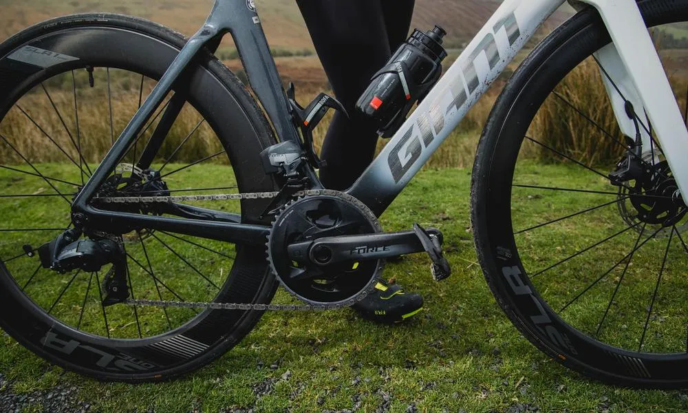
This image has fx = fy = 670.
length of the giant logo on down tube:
33.5cm.
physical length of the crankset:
29.7cm.
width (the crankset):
19.1cm.
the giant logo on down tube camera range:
111.5cm.
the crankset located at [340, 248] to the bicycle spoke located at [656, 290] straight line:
58.2cm.
